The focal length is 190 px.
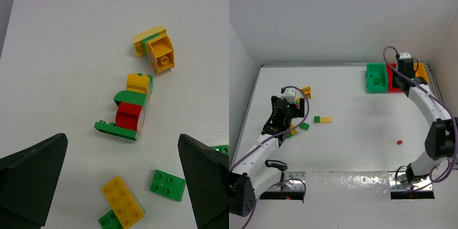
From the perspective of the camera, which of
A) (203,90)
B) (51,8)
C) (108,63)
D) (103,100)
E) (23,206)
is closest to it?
(23,206)

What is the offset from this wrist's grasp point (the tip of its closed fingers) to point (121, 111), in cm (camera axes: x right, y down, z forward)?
(0.4, -2.2, 10.8)

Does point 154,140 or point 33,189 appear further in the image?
point 154,140

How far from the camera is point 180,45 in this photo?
13.37 inches

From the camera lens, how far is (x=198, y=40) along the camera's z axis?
33.5cm

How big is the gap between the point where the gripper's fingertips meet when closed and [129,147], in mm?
158

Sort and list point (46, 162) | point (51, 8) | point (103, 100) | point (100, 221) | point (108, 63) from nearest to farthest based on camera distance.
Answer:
point (46, 162) < point (100, 221) < point (103, 100) < point (108, 63) < point (51, 8)

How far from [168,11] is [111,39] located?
0.128 meters

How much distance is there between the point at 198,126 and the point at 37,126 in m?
0.282

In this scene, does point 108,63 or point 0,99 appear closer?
point 108,63

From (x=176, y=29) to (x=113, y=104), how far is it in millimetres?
191

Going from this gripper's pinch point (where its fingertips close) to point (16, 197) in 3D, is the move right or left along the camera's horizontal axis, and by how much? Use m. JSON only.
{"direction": "left", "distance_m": 0.051}

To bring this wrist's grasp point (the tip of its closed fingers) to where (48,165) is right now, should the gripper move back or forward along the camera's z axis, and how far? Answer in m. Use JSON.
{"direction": "back", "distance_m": 0.028}

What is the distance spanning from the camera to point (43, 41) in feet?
1.367

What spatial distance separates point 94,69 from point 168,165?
221mm

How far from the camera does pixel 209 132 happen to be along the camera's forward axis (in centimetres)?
28.0

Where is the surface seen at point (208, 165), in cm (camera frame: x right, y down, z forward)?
(4.7, 2.6, 8.9)

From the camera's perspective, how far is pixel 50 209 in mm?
298

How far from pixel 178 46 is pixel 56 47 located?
0.820 ft

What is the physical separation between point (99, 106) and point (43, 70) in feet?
0.485

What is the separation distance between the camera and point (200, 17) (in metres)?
0.349

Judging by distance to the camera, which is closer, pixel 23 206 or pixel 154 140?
pixel 23 206

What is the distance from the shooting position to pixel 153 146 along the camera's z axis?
0.964 ft

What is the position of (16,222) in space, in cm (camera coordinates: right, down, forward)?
(-4.5, 5.0, 8.8)

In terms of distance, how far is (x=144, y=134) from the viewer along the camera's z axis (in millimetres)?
303

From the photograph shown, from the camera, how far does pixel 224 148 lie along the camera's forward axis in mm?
241

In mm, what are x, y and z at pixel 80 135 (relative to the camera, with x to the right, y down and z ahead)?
(-58, 37, 327)
